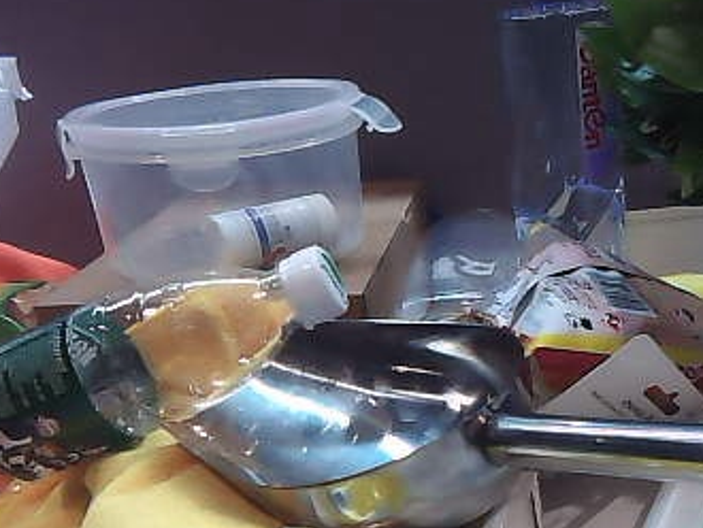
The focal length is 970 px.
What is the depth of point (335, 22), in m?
0.652
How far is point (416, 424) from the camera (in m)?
0.334
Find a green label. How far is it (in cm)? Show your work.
Position in the image: (35, 416)
Endpoints: (28, 332), (84, 456)
Size in pixels = sqrt((84 - 28)^2 + (456 - 332)^2) = 136 px
Actual size: about 5.8 cm
Depth = focal length * actual size / size in pixels = 970 * 5.8 / 136 = 41.4 cm
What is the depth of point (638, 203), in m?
0.707
